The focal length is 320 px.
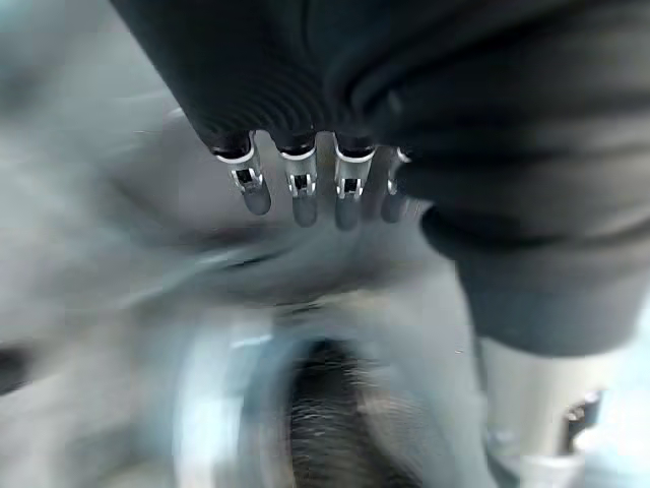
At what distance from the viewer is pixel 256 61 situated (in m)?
0.067

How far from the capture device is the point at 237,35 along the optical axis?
6.2 cm

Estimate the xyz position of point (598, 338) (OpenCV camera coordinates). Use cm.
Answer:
(5.1, 1.4, 6.2)

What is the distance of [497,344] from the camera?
0.251 ft

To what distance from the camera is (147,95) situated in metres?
0.195

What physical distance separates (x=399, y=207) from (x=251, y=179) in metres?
0.083

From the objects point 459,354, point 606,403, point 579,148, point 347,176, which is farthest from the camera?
point 459,354

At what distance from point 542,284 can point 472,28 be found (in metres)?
0.045

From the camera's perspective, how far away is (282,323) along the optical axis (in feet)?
1.343

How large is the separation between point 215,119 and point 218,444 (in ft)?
1.634

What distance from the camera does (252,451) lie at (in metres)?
0.453

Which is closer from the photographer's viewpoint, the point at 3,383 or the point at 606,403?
the point at 606,403

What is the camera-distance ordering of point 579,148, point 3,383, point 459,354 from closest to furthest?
point 579,148 → point 459,354 → point 3,383

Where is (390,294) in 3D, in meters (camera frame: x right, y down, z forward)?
(0.053, 0.029, 0.293)

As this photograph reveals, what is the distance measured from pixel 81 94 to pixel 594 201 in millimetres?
264

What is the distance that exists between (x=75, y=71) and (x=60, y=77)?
12 mm

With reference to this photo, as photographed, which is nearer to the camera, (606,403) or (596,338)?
(596,338)

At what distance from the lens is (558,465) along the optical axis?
0.083m

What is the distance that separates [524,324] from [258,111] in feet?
0.259

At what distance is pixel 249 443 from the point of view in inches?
17.92

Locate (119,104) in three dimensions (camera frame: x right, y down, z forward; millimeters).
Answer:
(-135, -100, 201)

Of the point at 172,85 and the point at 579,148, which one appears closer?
the point at 579,148

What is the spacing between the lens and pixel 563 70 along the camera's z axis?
1.69 inches
